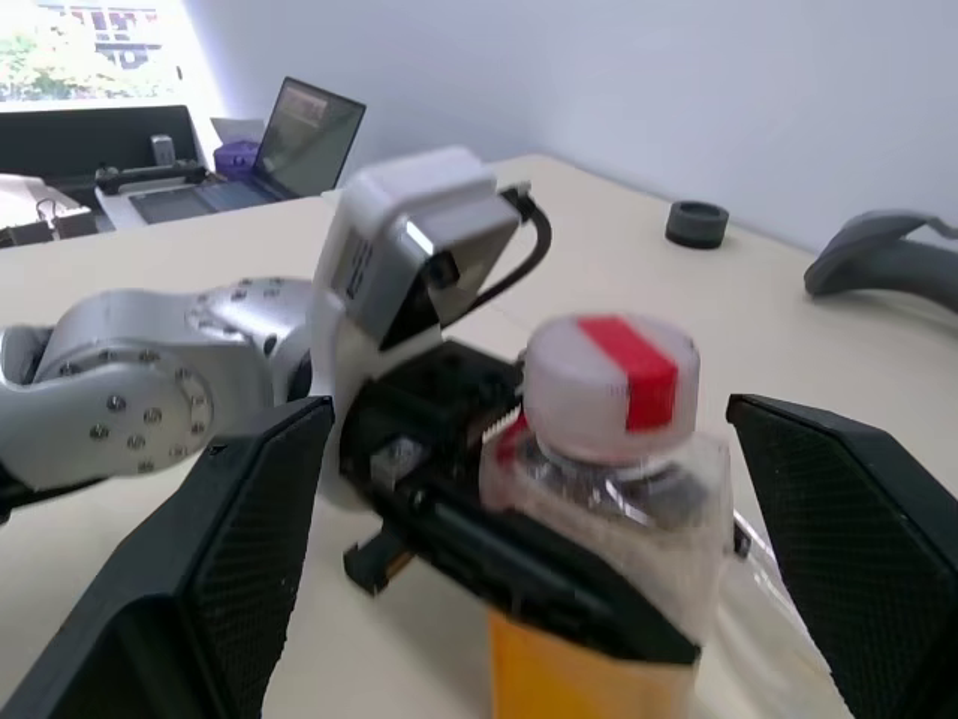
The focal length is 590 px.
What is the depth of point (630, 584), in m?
0.127
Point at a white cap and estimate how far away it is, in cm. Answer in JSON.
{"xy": [609, 388], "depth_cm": 12.1}
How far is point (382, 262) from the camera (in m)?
0.146
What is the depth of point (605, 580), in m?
0.127
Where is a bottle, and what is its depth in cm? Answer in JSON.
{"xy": [603, 460], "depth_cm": 13.1}
